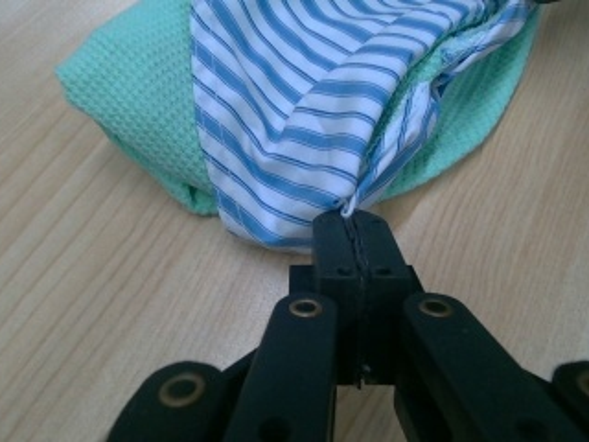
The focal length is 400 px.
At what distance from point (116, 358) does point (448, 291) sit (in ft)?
0.333

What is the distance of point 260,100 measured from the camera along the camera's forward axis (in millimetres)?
120

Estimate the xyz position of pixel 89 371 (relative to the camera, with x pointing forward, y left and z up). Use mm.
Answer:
(120, 61, -45)

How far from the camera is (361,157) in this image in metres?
0.099

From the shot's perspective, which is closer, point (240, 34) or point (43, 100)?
point (240, 34)

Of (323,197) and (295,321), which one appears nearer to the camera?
(295,321)

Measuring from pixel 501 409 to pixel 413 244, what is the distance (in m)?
0.079

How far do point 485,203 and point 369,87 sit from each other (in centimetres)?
5.9

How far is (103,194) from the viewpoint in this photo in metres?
0.143

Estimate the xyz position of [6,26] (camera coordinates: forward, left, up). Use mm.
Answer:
(182, 130, 88)

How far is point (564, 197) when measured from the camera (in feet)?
0.417

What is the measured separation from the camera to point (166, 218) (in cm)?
13.7

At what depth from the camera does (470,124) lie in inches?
5.38

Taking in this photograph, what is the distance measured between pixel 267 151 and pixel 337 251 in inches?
1.65

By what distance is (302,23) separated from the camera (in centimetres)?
13.6

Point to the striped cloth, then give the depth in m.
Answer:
(310, 102), 0.110 m

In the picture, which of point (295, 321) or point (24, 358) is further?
point (24, 358)

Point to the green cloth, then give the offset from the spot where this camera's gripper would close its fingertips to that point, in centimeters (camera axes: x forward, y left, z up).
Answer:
[135,102], offset (1.2, 6.2, 4.4)

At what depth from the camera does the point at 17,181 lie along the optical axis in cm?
14.8
